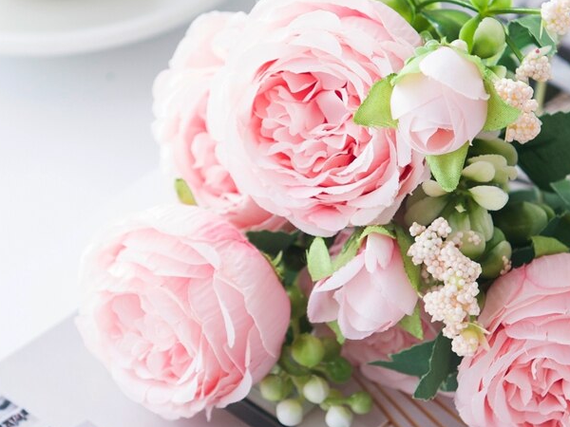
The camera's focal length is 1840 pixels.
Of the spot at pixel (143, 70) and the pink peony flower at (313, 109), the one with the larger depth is the spot at pixel (143, 70).
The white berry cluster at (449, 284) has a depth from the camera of 43 cm.
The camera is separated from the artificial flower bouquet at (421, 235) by 43 cm.
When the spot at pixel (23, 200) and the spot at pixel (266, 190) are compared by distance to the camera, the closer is the spot at pixel (266, 190).
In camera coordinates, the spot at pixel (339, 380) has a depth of 49 cm.
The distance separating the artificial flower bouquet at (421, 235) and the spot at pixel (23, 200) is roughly 17 cm.
